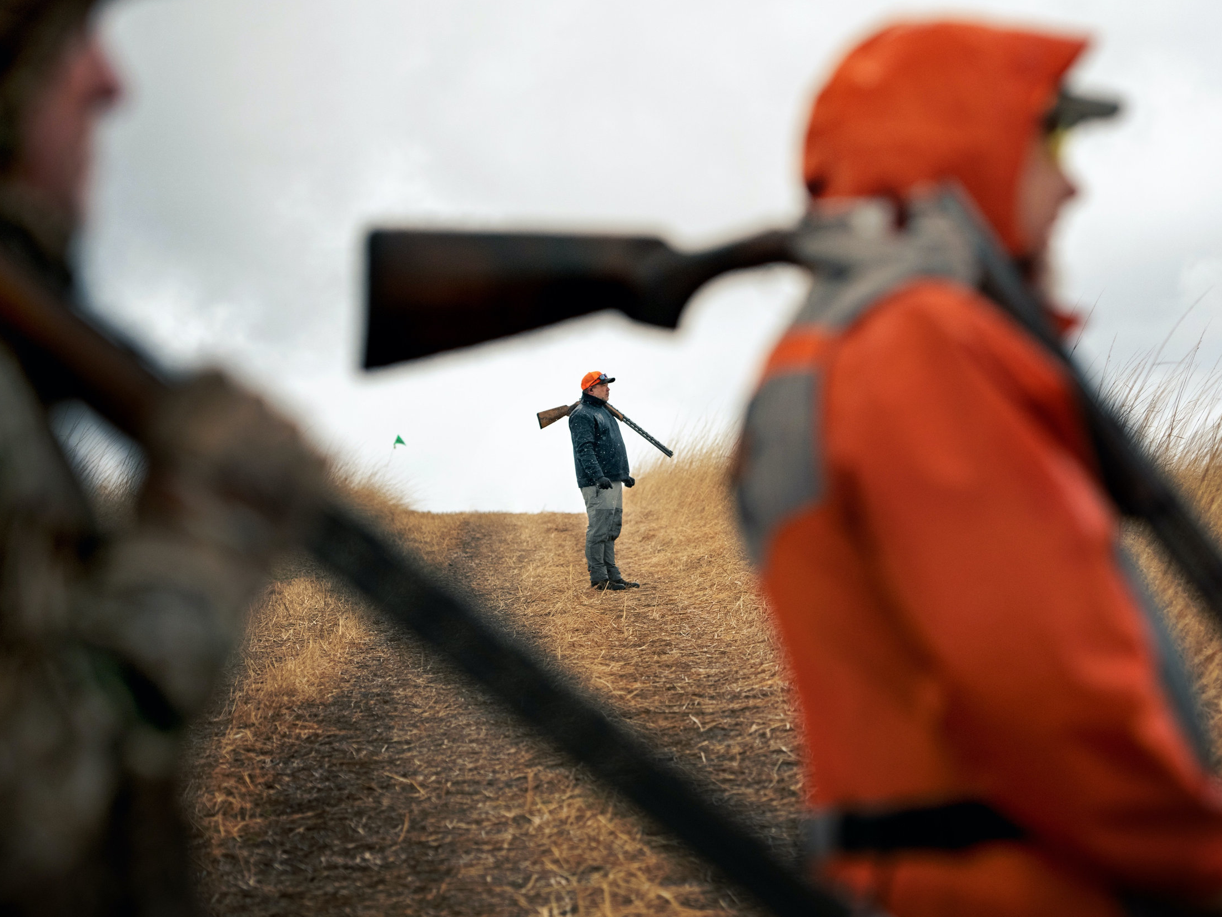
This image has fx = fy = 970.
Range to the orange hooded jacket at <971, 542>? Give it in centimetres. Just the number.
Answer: 93.1
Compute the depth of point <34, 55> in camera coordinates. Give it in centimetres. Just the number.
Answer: 97.7
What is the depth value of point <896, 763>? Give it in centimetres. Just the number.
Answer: 100.8
